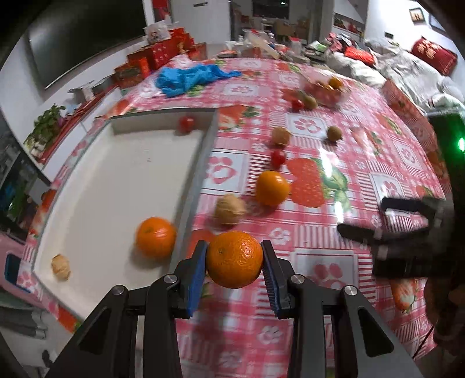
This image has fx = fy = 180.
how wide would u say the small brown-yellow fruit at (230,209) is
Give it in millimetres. About 26 millimetres.
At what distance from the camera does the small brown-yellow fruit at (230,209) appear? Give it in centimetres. About 15.9 centimetres.
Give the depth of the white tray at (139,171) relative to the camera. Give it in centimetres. About 21.3 centimetres.
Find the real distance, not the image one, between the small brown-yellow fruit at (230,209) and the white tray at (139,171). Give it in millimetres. About 141 millimetres.
